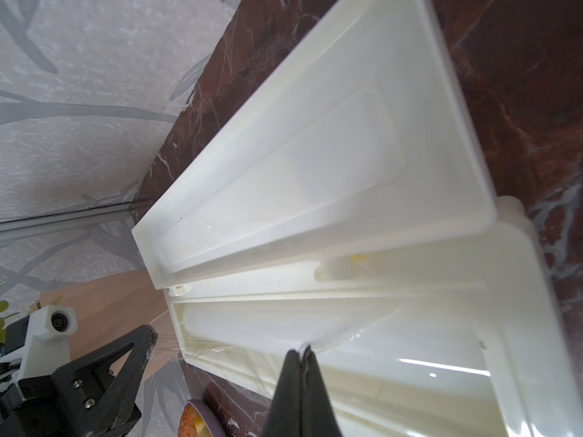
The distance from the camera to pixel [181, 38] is 27 centimeters.
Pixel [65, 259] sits 58 centimeters from the camera.
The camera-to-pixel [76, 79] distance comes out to 27 centimeters.
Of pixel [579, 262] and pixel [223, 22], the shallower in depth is pixel [579, 262].
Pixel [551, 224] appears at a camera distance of 11 centimeters.
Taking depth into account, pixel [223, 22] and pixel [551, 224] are 31 centimeters apart.
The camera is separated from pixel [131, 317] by 39 centimeters.
